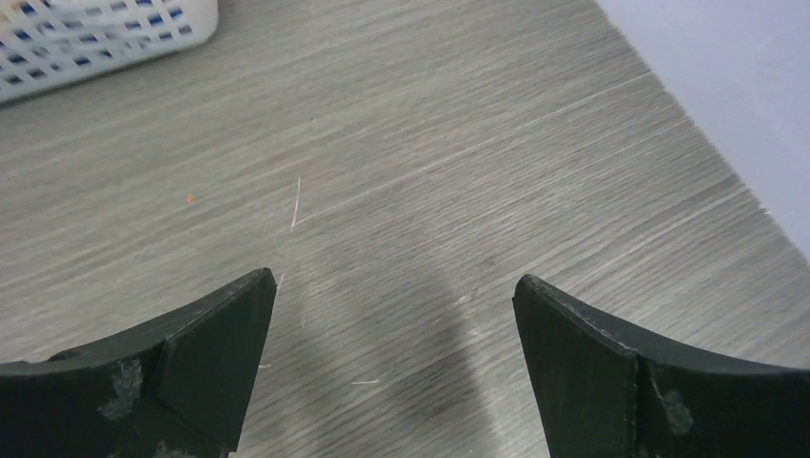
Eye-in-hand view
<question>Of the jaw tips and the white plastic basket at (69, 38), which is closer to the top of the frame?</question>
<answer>The white plastic basket at (69, 38).</answer>
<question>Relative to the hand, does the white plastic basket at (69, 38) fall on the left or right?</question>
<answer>Left.</answer>
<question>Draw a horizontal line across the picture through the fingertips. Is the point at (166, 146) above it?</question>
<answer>Yes.</answer>
